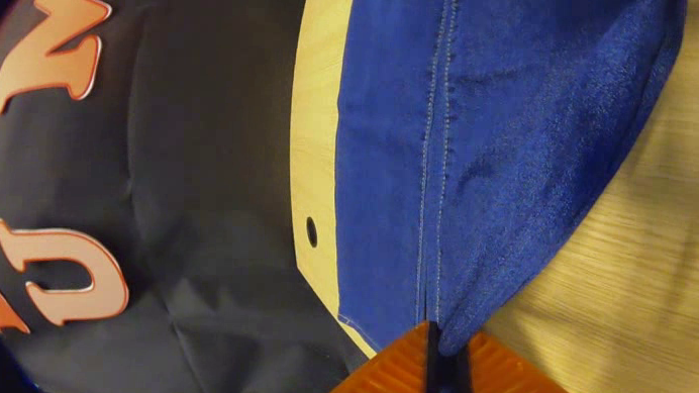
<question>Depth reading at the point at [188, 242] (cm)?</question>
<answer>65.8 cm</answer>
<question>Would you say the point at [625, 197] is behind the point at [286, 198], depth-wise, from the camera's view? (Y/N)</question>
<answer>N</answer>
<question>30 cm: is the black booth wall seen at [200, 156] farther than that from the camera? (Y/N)</question>
<answer>Y</answer>
<question>Less than 40 cm from the camera: is that where the point at [185, 67] is? (Y/N)</question>
<answer>N</answer>
<question>From where this photo was taken, how far away is the point at [243, 257] (cm)?</question>
<answer>72.4 cm</answer>
<question>I want to know how far the point at [236, 353] is from the camera. Give it in cm.</question>
<answer>68.7 cm</answer>
<question>Tell me the distance from the viewpoint to the point at [223, 257]. Give it in cm.</question>
<answer>70.1 cm</answer>
